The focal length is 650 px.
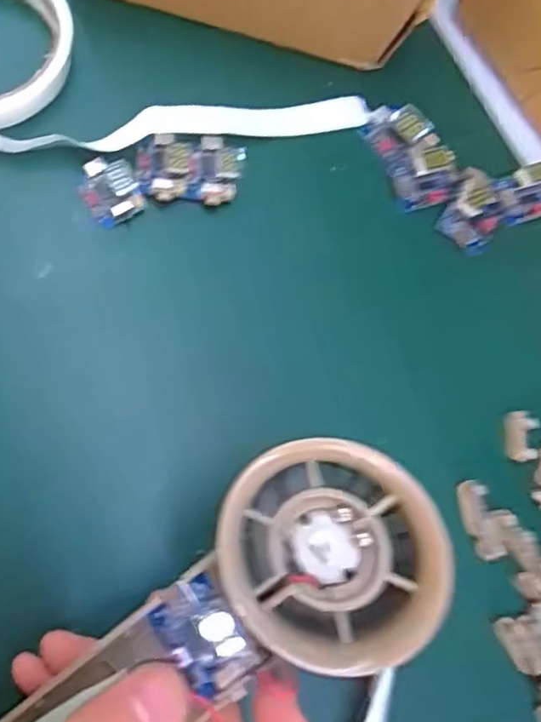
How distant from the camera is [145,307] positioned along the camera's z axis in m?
0.277

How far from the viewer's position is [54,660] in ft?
0.690

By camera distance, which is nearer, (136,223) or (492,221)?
(136,223)

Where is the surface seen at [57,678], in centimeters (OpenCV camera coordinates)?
(-6.9, 9.6, 20.6)

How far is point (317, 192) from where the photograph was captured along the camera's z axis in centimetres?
30.1

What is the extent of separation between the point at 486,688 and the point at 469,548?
4.7 cm

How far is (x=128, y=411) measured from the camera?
0.274 meters

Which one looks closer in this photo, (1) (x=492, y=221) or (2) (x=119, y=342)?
(2) (x=119, y=342)

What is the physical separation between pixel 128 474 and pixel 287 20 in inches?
8.64

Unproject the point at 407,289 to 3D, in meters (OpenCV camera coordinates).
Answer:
(0.054, -0.036, 0.303)

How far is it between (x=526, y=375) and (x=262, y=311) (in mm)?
110

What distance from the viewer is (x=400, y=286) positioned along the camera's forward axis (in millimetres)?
303

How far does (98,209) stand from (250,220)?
6.9 centimetres

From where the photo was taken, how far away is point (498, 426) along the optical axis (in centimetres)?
29.6

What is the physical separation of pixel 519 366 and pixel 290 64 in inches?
6.69

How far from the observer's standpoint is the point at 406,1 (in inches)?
11.13

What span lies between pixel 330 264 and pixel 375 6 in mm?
115

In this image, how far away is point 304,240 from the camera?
0.296m

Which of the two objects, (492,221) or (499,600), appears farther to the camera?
(492,221)

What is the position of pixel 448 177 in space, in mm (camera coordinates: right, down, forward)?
(75, -88, 313)

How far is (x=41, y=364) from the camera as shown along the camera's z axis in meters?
0.263
